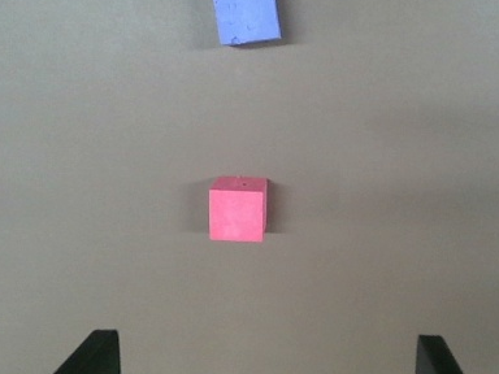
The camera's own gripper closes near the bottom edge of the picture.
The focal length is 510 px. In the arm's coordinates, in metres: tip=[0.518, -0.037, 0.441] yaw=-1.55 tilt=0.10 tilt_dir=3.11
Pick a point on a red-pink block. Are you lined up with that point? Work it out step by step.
Red-pink block: pixel (237, 196)
Where the gripper would land: (293, 153)
Offset right in the picture ≈ -0.062 m
Offset up in the picture ≈ -0.039 m
Picture right, in the arm's axes = (cos(yaw), sin(yaw)) = (cos(-1.55), sin(-1.55)) = (0.021, -1.000)
Picture up, in the arm's axes = (-sin(yaw), cos(yaw)) = (1.000, 0.021)
Move = offset right × picture right + offset up × picture up = -0.062 × (0.021, -1.000) + (-0.039) × (1.000, 0.021) = (-0.040, 0.061) m
Goal = tip + move = (0.518, -0.037) + (-0.040, 0.061) = (0.478, 0.024) m
Length of the move = √((-0.040)² + 0.061²) = 0.073 m
Lined up (within 0.02 m)? 0.073 ≥ 0.02, so no
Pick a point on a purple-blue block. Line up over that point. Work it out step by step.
Purple-blue block: pixel (246, 4)
Where the gripper would land: (293, 153)
Offset right in the picture ≈ -0.044 m
Offset up in the picture ≈ 0.164 m
Picture right, in the arm's axes = (cos(yaw), sin(yaw)) = (cos(-1.55), sin(-1.55)) = (0.021, -1.000)
Picture up, in the arm's axes = (-sin(yaw), cos(yaw)) = (1.000, 0.021)
Move = offset right × picture right + offset up × picture up = -0.044 × (0.021, -1.000) + 0.164 × (1.000, 0.021) = (0.163, 0.047) m
Goal = tip + move = (0.518, -0.037) + (0.163, 0.047) = (0.681, 0.010) m
Length of the move = √(0.163² + 0.047²) = 0.170 m
Lined up already (within 0.02 m)? 0.170 ≥ 0.02, so no
